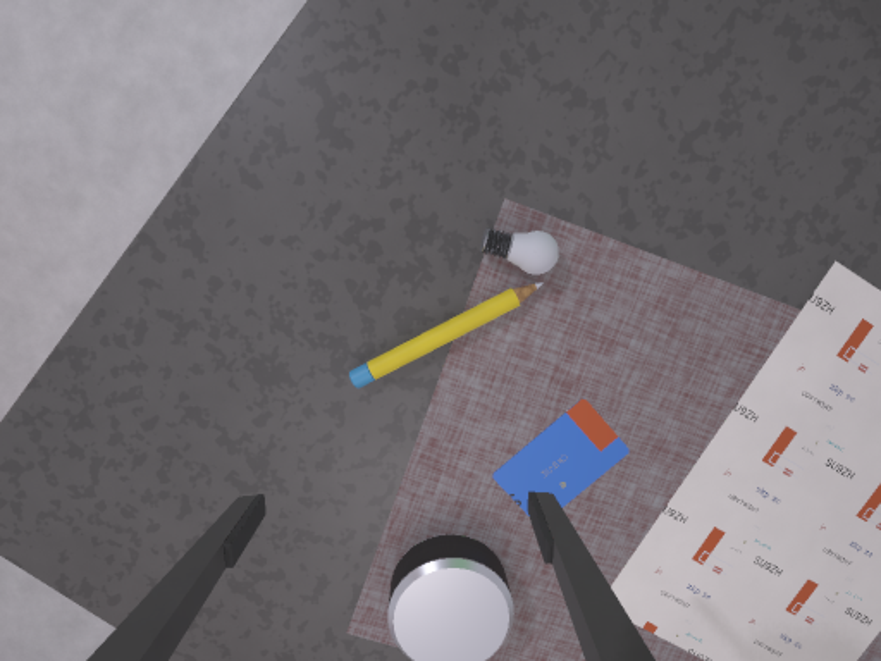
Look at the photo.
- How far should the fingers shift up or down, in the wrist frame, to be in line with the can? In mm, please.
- 174 millimetres down
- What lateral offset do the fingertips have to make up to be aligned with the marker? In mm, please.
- 12 millimetres right
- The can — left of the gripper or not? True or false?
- false
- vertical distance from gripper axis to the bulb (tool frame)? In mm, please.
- 54 millimetres up
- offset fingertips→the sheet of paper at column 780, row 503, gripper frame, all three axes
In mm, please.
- 263 millimetres right, then 132 millimetres down, then 204 millimetres forward
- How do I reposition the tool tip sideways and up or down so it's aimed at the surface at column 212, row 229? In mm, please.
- 134 millimetres left, then 65 millimetres up
